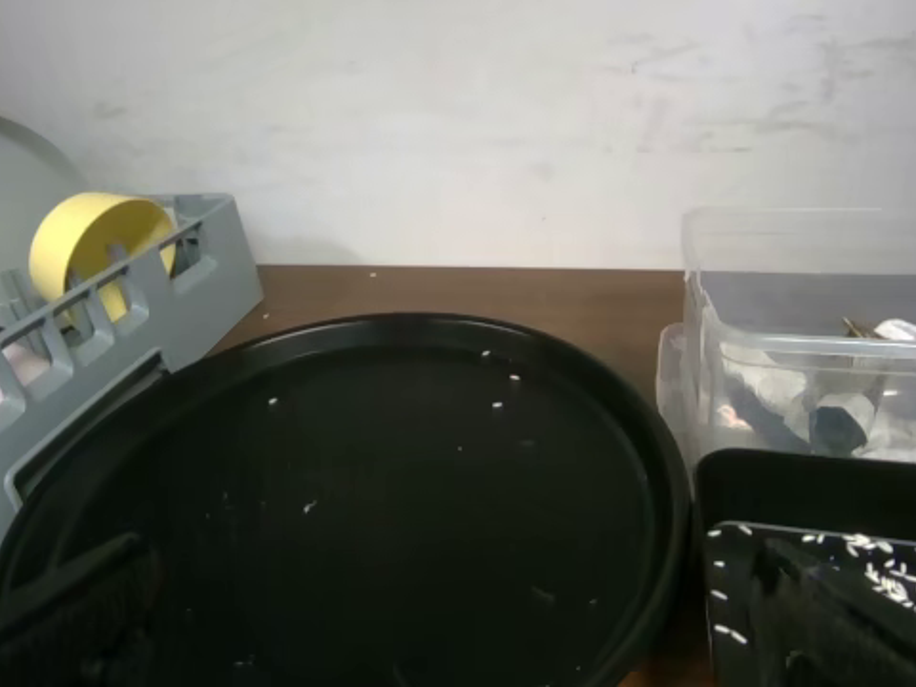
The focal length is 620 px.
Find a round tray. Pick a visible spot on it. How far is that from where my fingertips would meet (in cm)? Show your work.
Where the fingertips would meet: at (447, 569), depth ≈ 9.5 cm
Round tray: at (359, 476), depth ≈ 36.6 cm
Forward = object depth − fingertip depth = 36.6 − 9.5 = 27.1 cm
Right of the fingertips ≈ -5.2 cm
Down from the fingertips ≈ 4.4 cm
Distance = √(forward² + right² + down²) = √(27.1² + (-5.2)² + 4.4²) = 27.9 cm
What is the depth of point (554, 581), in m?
0.289
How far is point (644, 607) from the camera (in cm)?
26.7
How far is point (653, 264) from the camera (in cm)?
59.9
